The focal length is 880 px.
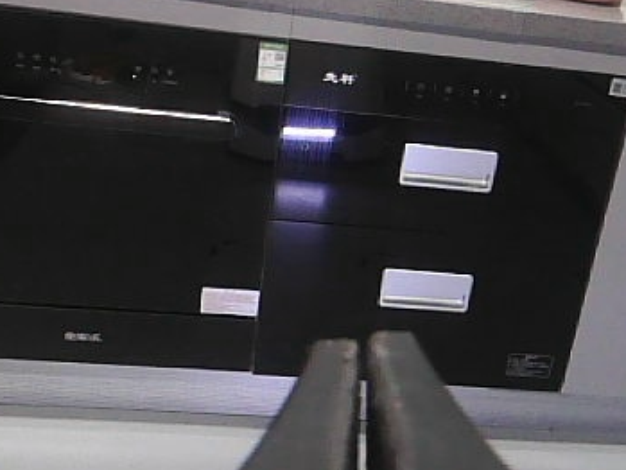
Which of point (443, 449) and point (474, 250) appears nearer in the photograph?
point (443, 449)

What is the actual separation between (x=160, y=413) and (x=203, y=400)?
8.2 centimetres

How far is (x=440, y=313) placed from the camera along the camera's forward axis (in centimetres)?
162.7

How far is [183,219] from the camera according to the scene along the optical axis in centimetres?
150.9

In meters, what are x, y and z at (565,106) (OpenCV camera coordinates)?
(0.426, -0.216, 1.469)

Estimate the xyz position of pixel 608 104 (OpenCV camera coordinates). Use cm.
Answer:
(50.1, -21.9, 147.1)

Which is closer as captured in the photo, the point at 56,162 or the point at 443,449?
the point at 443,449

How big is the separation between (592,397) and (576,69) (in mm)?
664

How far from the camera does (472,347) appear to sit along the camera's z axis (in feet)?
5.456

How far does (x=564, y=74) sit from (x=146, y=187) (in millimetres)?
717

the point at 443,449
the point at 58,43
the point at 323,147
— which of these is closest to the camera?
the point at 443,449

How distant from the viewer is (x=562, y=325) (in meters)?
1.653

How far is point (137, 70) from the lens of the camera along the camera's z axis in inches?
55.03

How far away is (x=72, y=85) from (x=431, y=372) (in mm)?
1374

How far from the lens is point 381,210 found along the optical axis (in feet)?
5.019

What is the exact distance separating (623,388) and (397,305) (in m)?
0.491

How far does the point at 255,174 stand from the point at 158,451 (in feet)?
1.707

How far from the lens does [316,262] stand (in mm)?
1565

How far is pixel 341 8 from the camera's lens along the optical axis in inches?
53.69

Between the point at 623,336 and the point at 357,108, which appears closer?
the point at 357,108

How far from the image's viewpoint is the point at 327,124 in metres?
1.456

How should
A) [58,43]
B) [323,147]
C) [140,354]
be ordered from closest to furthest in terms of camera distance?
[58,43] → [323,147] → [140,354]

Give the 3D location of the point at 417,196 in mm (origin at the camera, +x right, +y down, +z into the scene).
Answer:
(180, -66, 1522)
